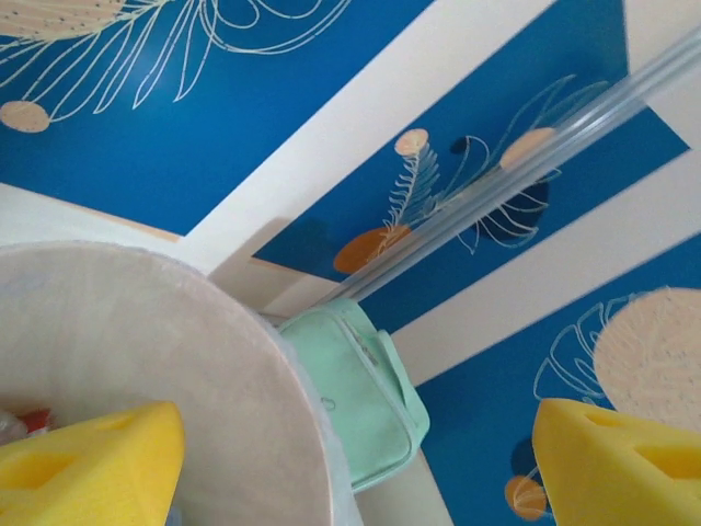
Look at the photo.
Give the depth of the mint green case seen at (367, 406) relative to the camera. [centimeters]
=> 59.3 centimeters
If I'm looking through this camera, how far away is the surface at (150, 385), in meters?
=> 0.364 meters
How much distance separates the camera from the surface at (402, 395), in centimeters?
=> 60.0 centimeters
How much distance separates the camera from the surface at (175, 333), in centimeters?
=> 33.7 centimeters
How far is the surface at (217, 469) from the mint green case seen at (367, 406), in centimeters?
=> 27.4 centimeters
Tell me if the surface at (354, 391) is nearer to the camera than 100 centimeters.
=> Yep
